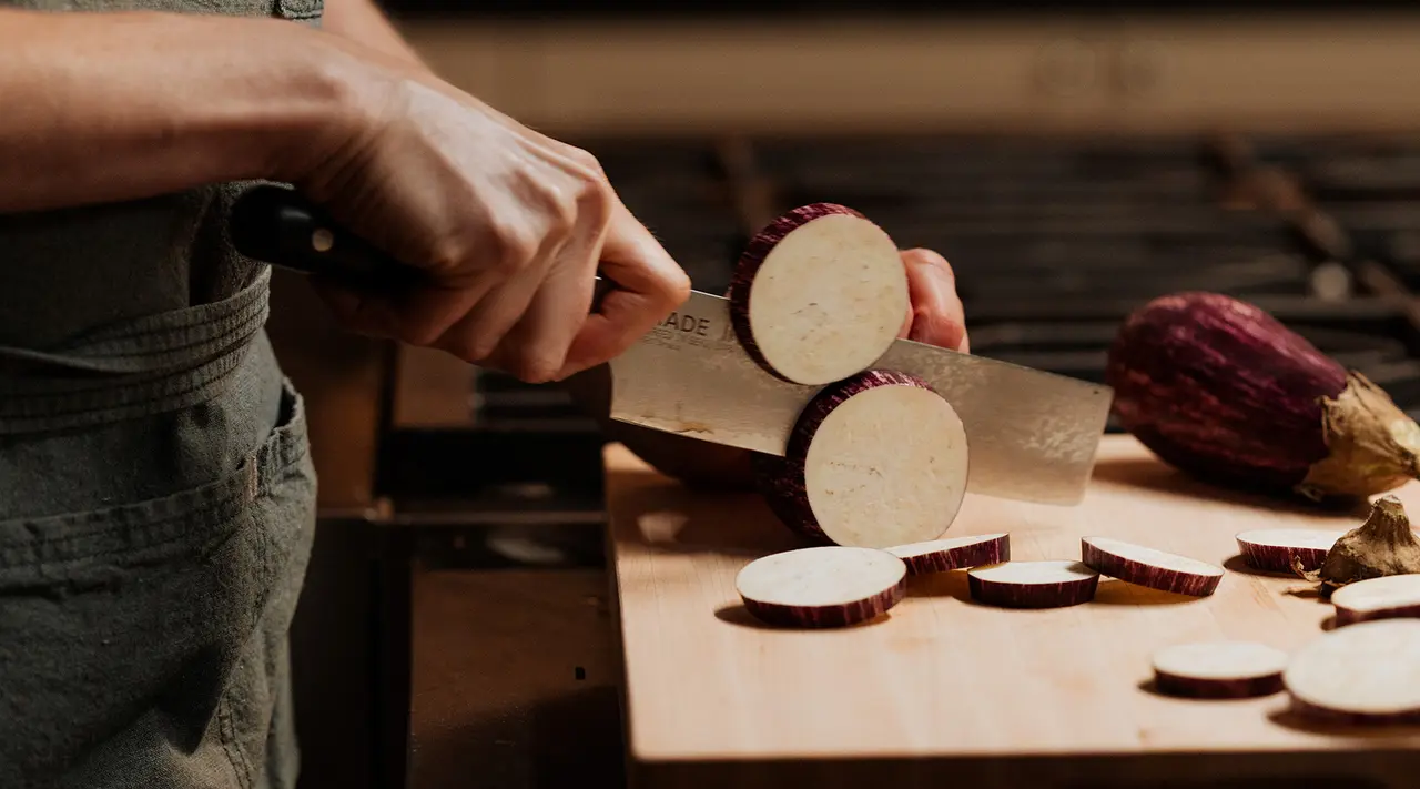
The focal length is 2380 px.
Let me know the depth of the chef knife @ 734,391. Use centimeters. 92cm
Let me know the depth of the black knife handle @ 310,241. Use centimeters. 78cm
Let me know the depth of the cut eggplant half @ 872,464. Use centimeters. 92cm
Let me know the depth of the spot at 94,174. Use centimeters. 74cm
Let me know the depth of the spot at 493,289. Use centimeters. 81cm
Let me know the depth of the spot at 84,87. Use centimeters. 73cm
